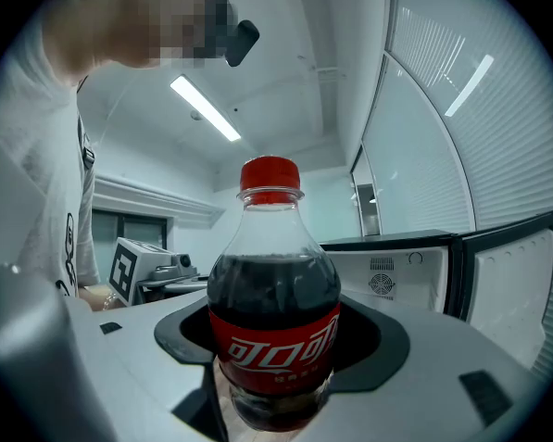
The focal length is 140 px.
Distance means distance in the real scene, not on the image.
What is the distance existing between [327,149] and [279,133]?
42.28 inches

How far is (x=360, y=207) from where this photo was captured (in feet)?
7.222

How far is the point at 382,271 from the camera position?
0.421 meters

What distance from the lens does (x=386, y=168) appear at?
3.389 ft

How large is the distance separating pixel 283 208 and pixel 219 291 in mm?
59

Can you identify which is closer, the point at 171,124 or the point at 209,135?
the point at 171,124

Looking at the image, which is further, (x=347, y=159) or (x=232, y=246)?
(x=347, y=159)

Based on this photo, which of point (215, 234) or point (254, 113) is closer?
point (254, 113)

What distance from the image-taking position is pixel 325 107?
2.018 metres

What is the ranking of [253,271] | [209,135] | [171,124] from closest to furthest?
1. [253,271]
2. [171,124]
3. [209,135]

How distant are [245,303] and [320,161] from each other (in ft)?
9.705

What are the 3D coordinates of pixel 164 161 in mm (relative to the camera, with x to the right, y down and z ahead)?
(-2075, -1086, 2065)

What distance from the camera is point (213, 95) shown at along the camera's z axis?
1587 millimetres

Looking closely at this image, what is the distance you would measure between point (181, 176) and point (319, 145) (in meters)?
2.912

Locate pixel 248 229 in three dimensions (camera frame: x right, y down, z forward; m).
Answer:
(-0.016, 0.005, 0.081)

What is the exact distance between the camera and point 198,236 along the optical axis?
2867 mm

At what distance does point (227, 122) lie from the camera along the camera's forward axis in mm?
1537

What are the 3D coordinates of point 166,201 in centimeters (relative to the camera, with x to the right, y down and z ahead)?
(-193.4, -33.4, 207.8)

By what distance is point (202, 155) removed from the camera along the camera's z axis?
2.895 m

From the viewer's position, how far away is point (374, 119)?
99.6 centimetres

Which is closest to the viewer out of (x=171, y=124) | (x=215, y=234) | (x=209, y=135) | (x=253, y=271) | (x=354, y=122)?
(x=253, y=271)

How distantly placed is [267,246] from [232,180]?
11.360ft

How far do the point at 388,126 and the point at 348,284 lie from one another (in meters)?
1.226
